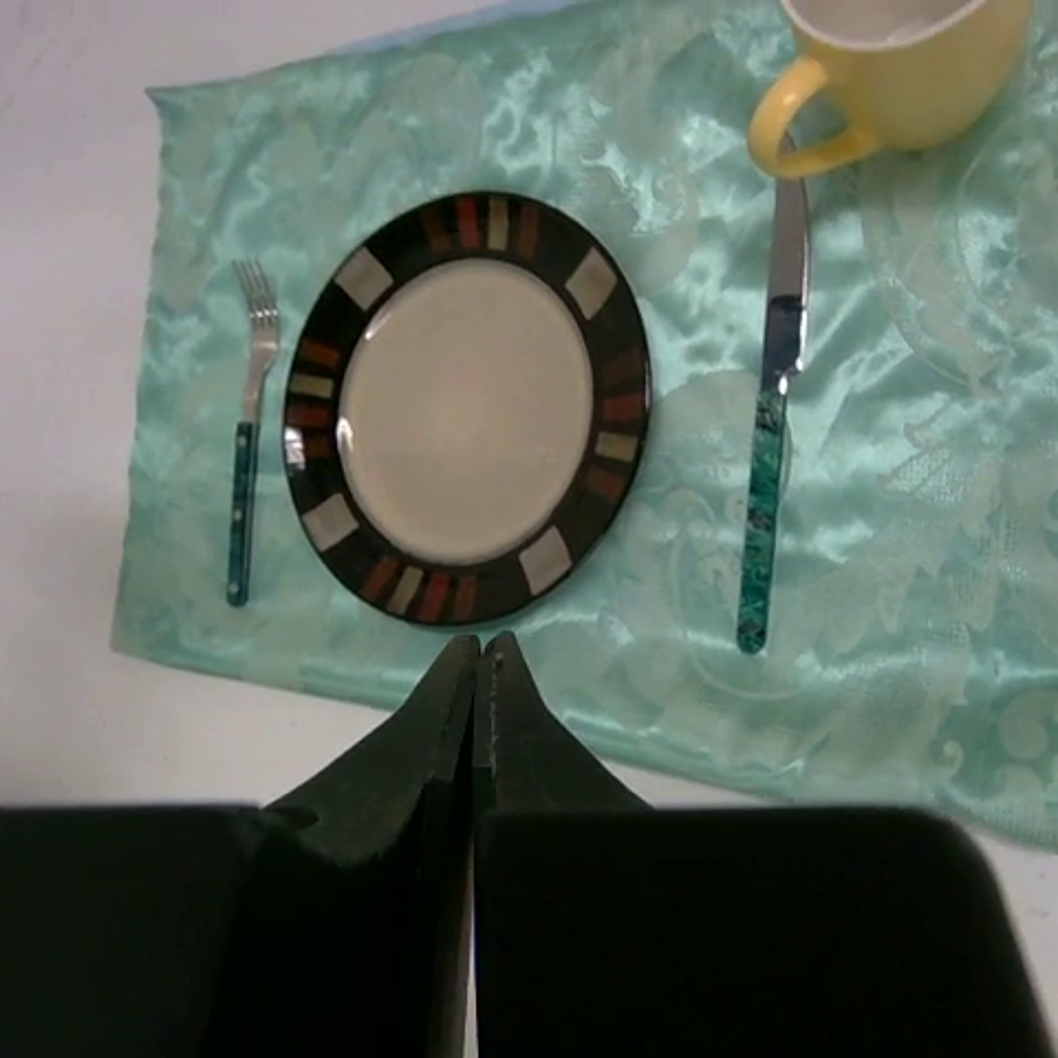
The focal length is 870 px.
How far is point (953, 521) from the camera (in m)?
0.348
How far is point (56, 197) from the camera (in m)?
0.665
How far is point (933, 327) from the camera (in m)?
0.354
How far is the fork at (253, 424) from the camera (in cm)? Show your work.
True size ≈ 19.5 cm
Edge pixels: (250, 572), (257, 261)
Size in the image = √((257 - 250)² + (572 - 261)²) = 311 px
Distance = focal length × true size / size in the image = 870 × 19.5 / 311 = 54.5 cm
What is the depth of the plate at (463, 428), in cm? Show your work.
True size ≈ 22.1 cm
Edge pixels: (398, 615), (536, 201)
Size in the image = √((536 - 398)² + (615 - 201)²) = 436 px
Distance = focal length × true size / size in the image = 870 × 22.1 / 436 = 44.1 cm
